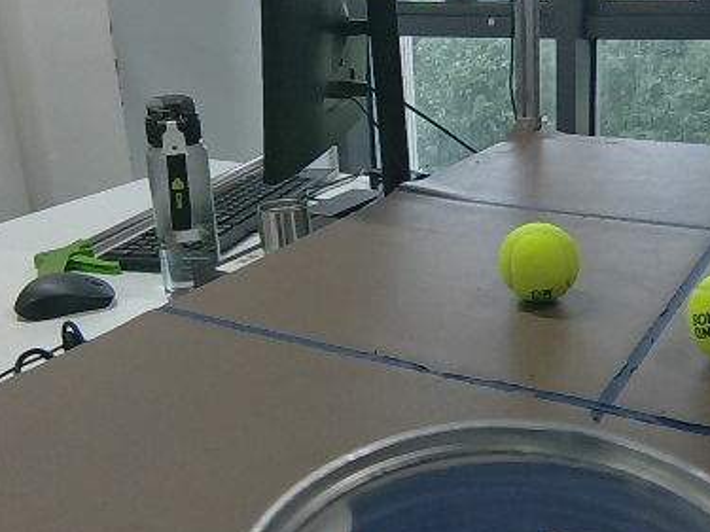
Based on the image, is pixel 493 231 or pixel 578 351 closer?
pixel 578 351

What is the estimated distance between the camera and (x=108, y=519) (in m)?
0.50

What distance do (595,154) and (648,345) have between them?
2.153ft

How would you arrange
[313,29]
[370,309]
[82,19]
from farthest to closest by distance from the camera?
[82,19], [313,29], [370,309]

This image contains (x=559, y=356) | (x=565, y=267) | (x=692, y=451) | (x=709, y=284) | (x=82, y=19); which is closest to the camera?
(x=692, y=451)

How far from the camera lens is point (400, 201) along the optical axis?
107.4 centimetres

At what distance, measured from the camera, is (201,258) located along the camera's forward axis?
107.2 cm

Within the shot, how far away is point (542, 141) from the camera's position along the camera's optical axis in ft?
4.46

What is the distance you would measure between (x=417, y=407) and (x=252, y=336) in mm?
185

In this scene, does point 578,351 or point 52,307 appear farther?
point 52,307

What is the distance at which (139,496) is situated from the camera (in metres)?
0.52

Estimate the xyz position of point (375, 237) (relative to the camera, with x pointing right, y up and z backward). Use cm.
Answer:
(2.3, 3.0, -94.2)

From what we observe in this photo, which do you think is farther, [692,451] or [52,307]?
[52,307]

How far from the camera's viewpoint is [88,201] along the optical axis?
157.2 centimetres

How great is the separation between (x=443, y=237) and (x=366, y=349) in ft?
0.90

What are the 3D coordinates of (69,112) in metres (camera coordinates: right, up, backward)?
(-0.818, 0.444, -2.621)

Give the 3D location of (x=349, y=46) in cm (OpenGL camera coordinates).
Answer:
(-0.8, 32.1, -128.4)

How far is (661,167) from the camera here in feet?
3.78

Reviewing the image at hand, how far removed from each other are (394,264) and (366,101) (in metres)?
0.56

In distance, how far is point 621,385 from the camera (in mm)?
592

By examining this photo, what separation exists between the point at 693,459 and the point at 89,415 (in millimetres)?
391

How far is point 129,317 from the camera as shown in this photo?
1.06 m

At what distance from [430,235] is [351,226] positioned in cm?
10.3
